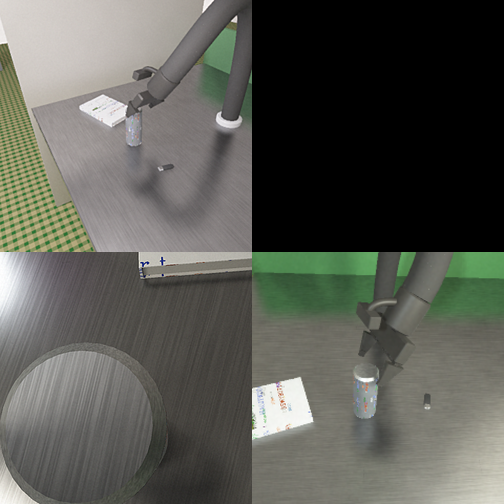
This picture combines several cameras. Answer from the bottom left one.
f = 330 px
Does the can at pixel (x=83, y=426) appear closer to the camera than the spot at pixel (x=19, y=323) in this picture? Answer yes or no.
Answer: yes
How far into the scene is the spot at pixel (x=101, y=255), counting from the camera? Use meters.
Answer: 0.260 m
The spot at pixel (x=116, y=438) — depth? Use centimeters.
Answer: 9.5 cm
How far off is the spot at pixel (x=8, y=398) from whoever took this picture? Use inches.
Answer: 4.1 in
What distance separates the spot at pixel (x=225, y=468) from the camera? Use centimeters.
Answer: 21.5 cm
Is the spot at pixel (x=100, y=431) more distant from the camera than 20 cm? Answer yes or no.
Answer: no
